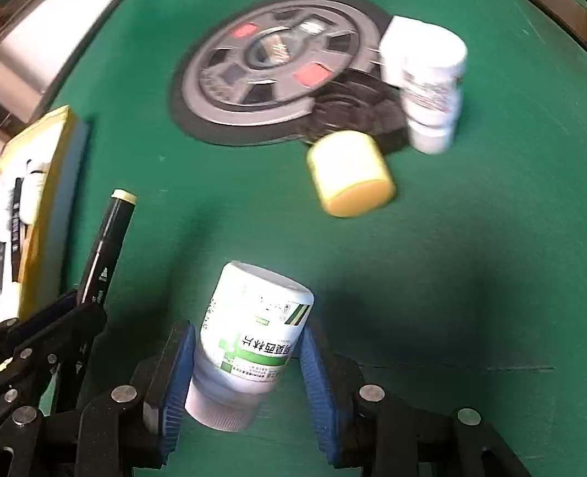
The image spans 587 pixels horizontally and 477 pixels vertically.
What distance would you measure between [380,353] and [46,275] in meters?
0.263

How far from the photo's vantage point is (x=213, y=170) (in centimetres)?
24.3

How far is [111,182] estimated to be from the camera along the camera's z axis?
10.88 inches

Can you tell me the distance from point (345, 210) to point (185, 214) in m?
0.116

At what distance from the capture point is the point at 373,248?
0.187m

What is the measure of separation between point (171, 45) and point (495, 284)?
0.409 meters

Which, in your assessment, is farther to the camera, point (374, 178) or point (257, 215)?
point (257, 215)

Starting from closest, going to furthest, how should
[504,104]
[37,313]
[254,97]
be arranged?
[37,313]
[504,104]
[254,97]

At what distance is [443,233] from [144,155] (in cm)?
24.9

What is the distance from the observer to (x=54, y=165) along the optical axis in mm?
260

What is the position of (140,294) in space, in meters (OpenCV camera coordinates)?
(-0.108, 0.040, 0.219)

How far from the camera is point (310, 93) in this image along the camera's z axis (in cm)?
24.4

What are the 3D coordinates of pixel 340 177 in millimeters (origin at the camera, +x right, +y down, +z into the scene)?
(25, -32, 176)

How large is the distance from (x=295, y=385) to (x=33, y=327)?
14.5 centimetres

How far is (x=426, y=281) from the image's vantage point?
0.565 feet

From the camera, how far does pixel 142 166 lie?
0.271 m

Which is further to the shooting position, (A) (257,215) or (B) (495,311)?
(A) (257,215)

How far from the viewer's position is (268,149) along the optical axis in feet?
0.773

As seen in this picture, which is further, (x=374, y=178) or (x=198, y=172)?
(x=198, y=172)

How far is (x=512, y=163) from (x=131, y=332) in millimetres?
280

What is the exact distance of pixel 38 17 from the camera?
101.6 cm

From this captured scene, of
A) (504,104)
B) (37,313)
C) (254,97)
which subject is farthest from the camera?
(254,97)

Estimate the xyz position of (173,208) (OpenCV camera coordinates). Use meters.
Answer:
(-0.090, -0.023, 0.240)
